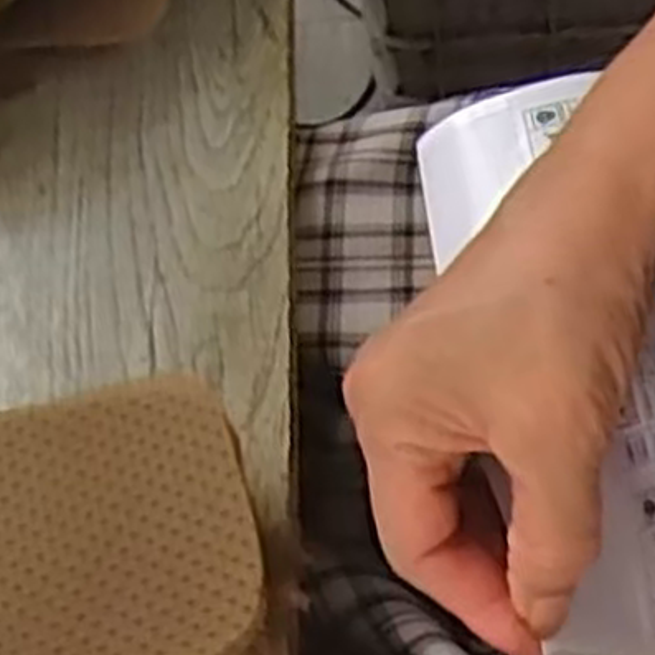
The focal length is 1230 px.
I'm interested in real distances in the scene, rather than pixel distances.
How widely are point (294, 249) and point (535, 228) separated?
0.504 ft

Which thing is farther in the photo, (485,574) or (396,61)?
(396,61)

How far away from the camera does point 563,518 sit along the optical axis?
0.288m

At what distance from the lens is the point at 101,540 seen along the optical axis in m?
0.340

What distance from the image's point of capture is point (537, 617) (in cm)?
30.4

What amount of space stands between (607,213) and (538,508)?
0.073 metres

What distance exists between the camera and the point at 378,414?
300 mm

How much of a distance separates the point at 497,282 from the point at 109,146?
0.675 ft

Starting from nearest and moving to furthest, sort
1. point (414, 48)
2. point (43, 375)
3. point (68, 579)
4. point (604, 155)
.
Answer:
point (604, 155), point (68, 579), point (43, 375), point (414, 48)

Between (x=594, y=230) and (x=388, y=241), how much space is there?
0.147 meters

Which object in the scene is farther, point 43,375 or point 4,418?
point 43,375

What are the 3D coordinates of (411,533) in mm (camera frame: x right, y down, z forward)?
(21, 51, 307)

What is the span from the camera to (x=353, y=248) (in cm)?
43.5

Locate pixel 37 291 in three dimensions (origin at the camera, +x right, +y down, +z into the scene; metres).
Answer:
(-0.097, -0.013, 0.423)

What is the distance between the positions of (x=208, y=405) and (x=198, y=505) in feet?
0.097

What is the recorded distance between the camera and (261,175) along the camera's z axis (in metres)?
0.433

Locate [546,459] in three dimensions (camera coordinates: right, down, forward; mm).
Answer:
(52, 31, 287)

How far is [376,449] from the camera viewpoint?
302mm

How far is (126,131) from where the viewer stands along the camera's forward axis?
453mm

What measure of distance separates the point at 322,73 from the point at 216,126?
713 millimetres

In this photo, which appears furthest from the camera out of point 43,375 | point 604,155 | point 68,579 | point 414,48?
point 414,48

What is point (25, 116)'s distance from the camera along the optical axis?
0.460 meters
